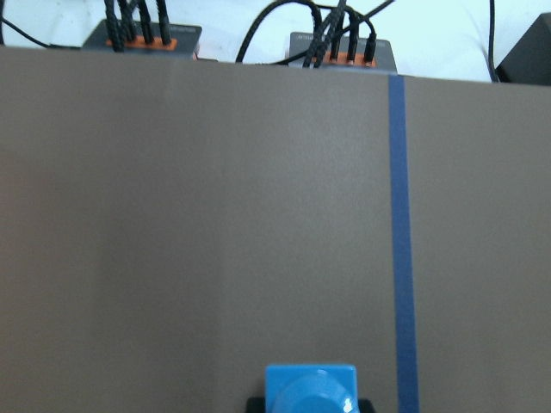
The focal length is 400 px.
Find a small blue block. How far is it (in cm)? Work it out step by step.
Location: (297, 387)
Opposite edges: (265, 388), (356, 388)
Apparent span = 356 - 265 = 91 px
Actual span ~ 3.3 cm
Distance = focal length * actual span / apparent span = 400 * 3.3 / 91 = 14.5 cm
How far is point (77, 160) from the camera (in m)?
0.221
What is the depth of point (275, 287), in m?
0.202
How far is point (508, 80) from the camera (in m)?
0.374
